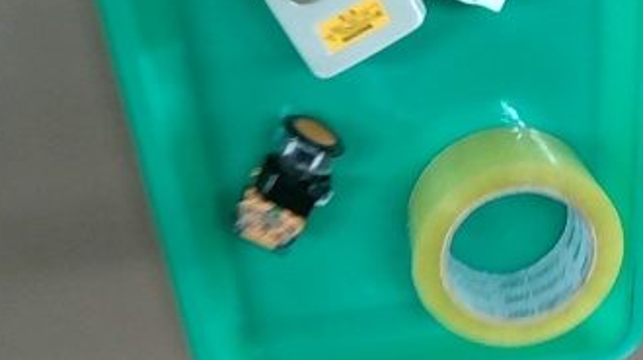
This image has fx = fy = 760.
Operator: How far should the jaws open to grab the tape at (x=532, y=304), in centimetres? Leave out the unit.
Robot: 10.9
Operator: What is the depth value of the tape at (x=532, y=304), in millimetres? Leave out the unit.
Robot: 417
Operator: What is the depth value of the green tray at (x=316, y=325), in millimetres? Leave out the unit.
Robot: 449
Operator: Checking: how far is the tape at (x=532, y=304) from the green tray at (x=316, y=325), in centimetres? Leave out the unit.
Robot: 12.9
